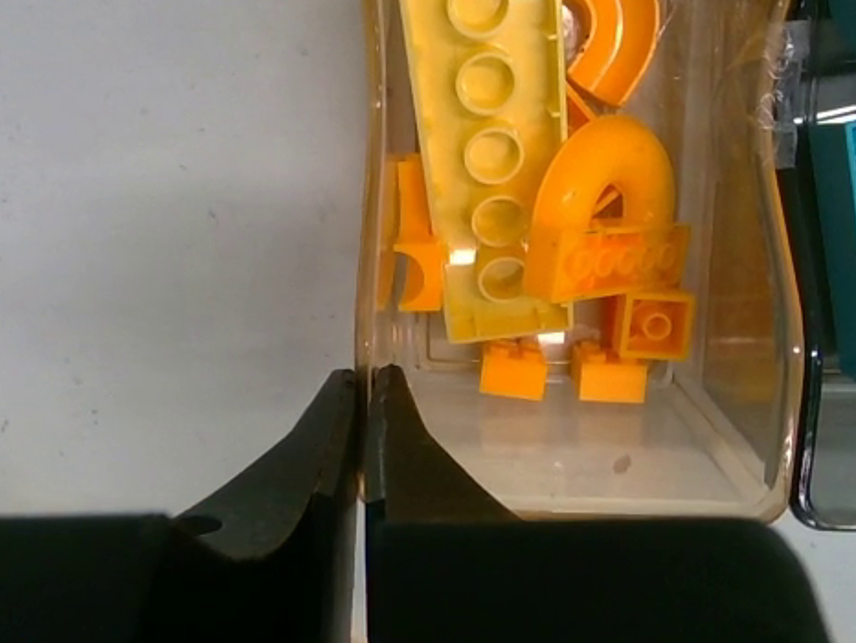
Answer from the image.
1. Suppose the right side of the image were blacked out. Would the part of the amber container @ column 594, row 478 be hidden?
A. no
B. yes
B.
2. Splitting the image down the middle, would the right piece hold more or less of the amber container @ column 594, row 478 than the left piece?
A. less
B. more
B.
